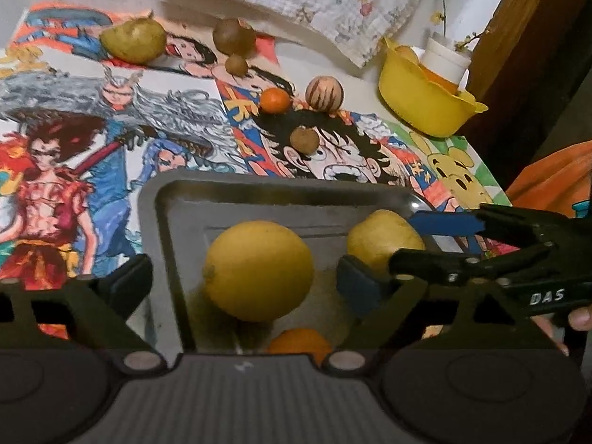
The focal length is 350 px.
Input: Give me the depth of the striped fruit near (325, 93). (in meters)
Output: ~0.426m.
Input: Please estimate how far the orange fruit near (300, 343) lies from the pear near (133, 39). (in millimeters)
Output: ~323mm.
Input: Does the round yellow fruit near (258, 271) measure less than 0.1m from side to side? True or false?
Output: True.
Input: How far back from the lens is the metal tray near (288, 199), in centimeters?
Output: ~28.5cm.
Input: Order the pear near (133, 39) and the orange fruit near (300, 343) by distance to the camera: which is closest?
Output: The orange fruit.
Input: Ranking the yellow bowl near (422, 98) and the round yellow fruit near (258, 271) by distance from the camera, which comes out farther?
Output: The yellow bowl.
